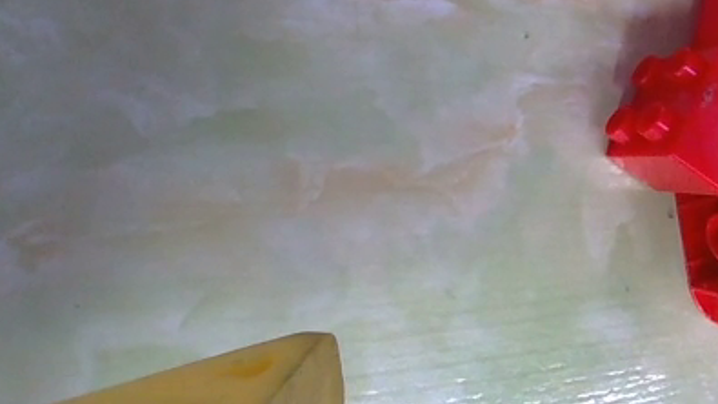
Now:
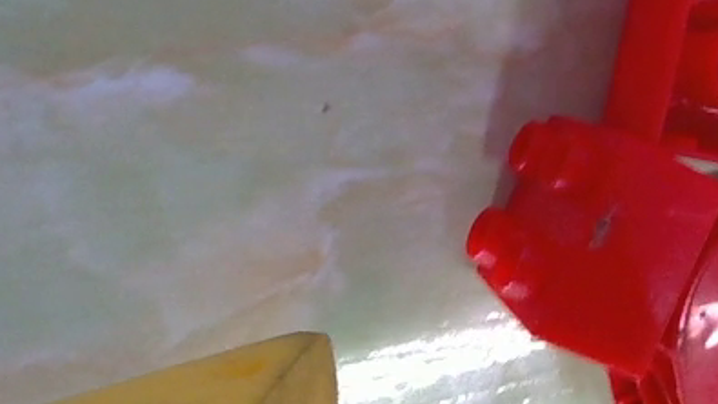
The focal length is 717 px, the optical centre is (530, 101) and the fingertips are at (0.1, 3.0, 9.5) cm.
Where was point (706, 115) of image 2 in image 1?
out of view
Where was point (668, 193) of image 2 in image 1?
out of view
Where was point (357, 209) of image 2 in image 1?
[539, 103]
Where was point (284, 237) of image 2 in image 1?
[495, 113]
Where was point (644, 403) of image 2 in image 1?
[712, 250]
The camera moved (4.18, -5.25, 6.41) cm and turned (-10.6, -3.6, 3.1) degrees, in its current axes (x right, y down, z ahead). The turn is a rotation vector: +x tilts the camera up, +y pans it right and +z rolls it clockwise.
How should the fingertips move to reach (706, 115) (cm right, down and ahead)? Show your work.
Same point in image 1: out of view, so can't triangulate
Estimated depth: about 11.7 cm
Right of the camera = (x - centre x) * depth / focal length = (706 - 530) * 11.7 / 717 = 2.9 cm
Down from the camera = (y - centre y) * depth / focal length = (115 - 101) * 11.7 / 717 = 0.2 cm
Offset = (right, down, depth) - fingertips = (2.9, 0.2, 11.7) - (0.1, 3.0, 9.5) = (2.8, -2.8, 2.2) cm
Between the fingers? no
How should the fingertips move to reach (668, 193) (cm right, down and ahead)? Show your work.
Same point in image 1: out of view, so can't triangulate
Estimated depth: about 10.3 cm
Right of the camera = (x - centre x) * depth / focal length = (668 - 530) * 10.3 / 717 = 2.0 cm
Down from the camera = (y - centre y) * depth / focal length = (193 - 101) * 10.3 / 717 = 1.3 cm
Offset = (right, down, depth) - fingertips = (2.0, 1.3, 10.3) - (0.1, 3.0, 9.5) = (1.9, -1.7, 0.8) cm
Between the fingers? no
